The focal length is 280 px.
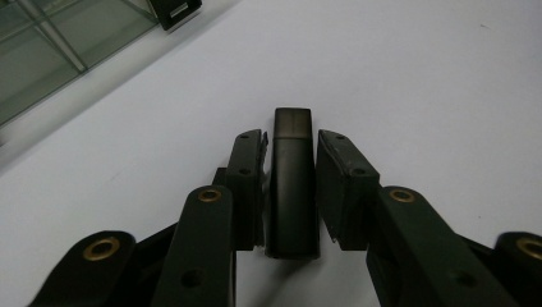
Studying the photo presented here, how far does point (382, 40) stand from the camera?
0.492 ft

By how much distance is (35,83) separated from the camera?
0.126m

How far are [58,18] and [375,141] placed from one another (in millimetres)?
145

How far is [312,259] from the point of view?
0.311 ft

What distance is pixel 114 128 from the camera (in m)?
0.126

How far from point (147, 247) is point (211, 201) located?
18 mm

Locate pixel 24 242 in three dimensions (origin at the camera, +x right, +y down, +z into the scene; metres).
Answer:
(-0.092, 0.033, 0.103)

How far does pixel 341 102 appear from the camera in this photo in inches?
5.15

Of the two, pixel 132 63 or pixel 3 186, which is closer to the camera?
pixel 3 186

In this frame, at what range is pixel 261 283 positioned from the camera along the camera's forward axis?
9.6 centimetres

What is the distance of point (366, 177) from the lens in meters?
0.072

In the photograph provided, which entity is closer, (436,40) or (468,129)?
(468,129)

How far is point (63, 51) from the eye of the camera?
0.414 feet

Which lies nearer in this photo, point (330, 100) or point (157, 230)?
point (157, 230)

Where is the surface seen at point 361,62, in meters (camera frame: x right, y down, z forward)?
(0.046, -0.047, 0.143)

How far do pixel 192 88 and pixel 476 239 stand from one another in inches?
5.32

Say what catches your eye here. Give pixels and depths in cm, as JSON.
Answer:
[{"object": "small black rectangular block", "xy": [293, 192], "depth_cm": 9.2}, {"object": "white table sheet", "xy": [414, 82], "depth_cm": 13.6}]
